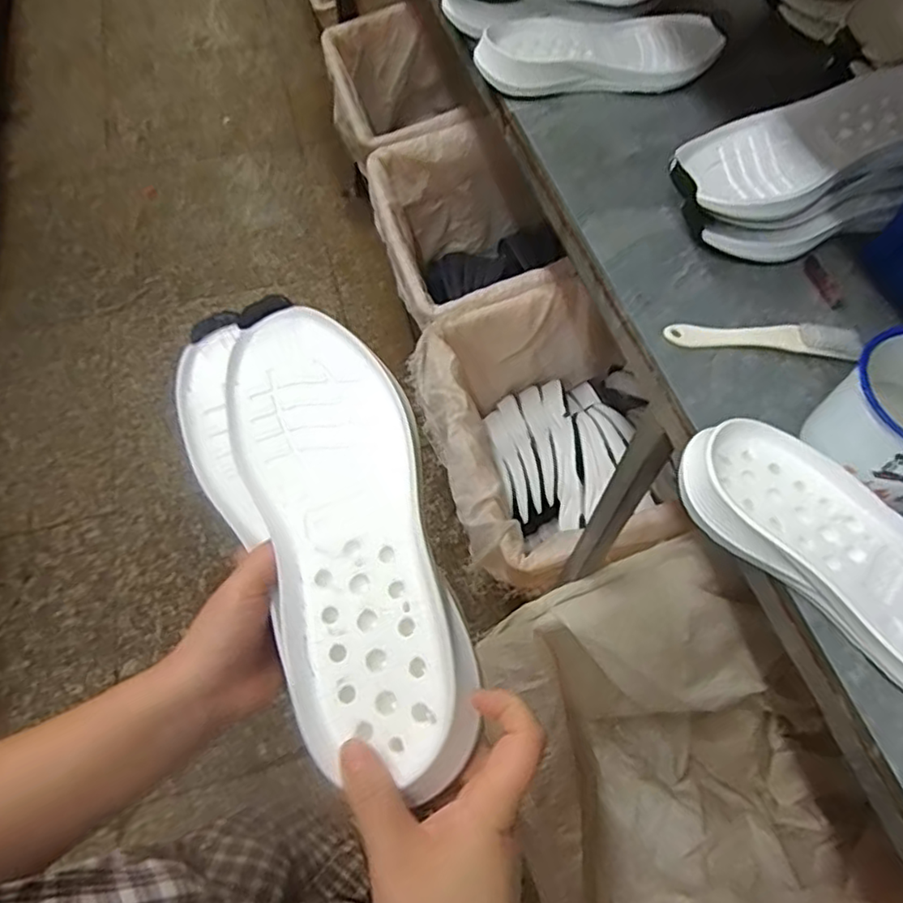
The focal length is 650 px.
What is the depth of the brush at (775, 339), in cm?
55.1
